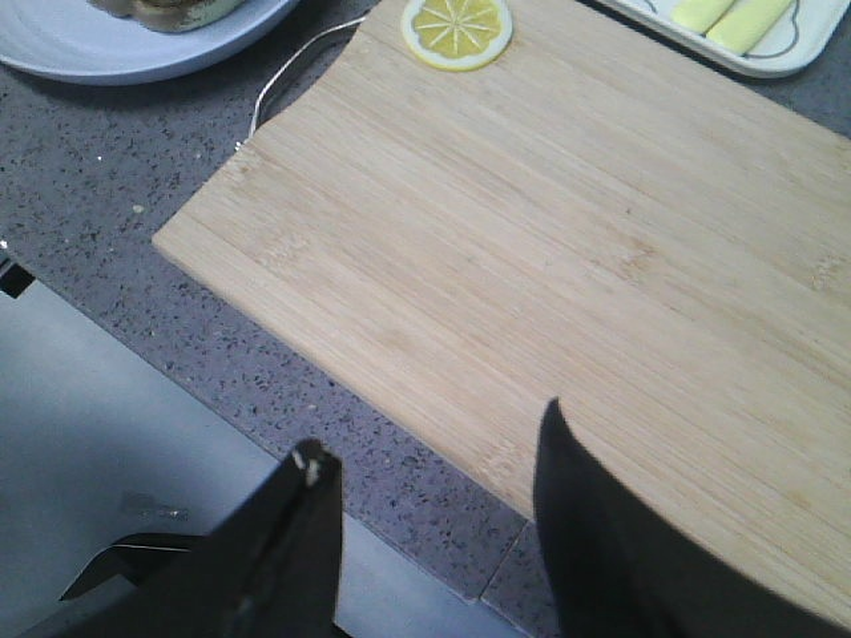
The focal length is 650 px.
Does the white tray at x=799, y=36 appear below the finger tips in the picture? No
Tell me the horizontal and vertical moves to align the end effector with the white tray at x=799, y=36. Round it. Right: 8 inches / up: 3 inches
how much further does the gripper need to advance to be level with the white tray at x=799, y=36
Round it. ~12 inches
